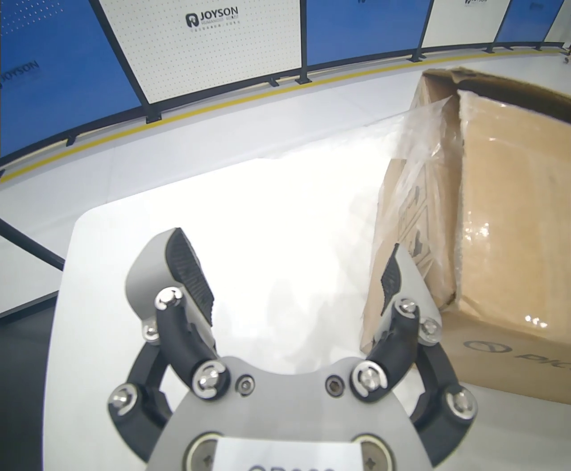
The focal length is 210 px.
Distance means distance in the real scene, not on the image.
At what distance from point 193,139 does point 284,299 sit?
1784mm

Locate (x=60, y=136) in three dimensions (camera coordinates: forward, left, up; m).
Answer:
(1.643, 1.939, 0.835)

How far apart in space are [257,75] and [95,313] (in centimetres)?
232.0

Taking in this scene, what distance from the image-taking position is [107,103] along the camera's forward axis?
1621 millimetres

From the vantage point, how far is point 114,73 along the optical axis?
1.501 metres

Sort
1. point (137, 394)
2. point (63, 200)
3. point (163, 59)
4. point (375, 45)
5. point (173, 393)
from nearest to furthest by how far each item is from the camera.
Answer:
point (137, 394)
point (173, 393)
point (63, 200)
point (163, 59)
point (375, 45)

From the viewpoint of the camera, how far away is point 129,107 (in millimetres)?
1708

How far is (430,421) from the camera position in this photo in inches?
2.45

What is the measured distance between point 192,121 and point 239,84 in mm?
584

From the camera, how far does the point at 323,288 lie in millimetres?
252

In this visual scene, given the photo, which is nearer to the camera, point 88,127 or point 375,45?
point 88,127

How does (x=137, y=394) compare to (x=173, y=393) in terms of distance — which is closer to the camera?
(x=137, y=394)

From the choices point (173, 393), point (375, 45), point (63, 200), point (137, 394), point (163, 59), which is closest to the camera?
point (137, 394)

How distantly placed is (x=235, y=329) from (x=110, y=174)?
71.16 inches

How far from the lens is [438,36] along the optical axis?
2225 millimetres

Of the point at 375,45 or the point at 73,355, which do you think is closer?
the point at 73,355

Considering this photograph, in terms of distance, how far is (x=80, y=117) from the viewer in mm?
1610

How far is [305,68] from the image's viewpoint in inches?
80.14

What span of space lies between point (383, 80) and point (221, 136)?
5.539 ft

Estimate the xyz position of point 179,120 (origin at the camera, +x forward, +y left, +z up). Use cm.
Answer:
(180.1, 96.4, 99.8)

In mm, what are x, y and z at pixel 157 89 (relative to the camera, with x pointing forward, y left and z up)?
(1700, 1115, 1216)

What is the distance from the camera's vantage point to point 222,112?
1.836 m

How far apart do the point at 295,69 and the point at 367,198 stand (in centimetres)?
231.6
